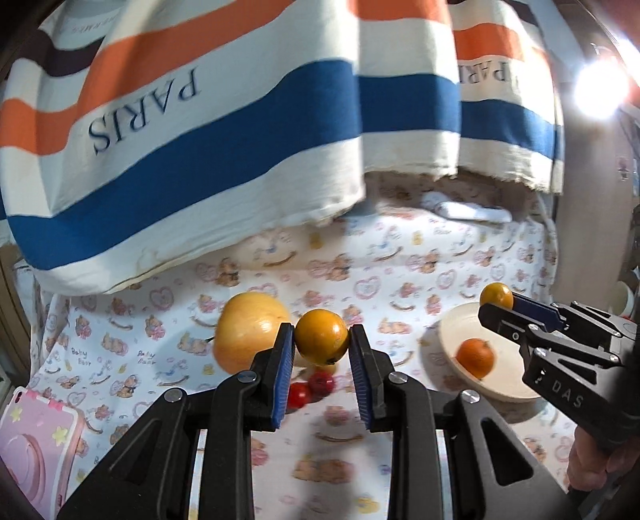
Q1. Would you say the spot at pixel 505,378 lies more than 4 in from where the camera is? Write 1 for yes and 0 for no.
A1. 1

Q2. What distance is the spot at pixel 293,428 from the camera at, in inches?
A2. Roughly 7.2 in.

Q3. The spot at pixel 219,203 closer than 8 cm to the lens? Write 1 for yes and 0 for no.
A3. 0

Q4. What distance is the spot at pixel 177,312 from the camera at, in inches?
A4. Roughly 10.6 in.

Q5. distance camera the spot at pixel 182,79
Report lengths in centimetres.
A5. Roughly 14.9 cm.

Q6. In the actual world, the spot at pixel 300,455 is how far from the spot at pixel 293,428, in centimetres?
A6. Roughly 2.9 cm.

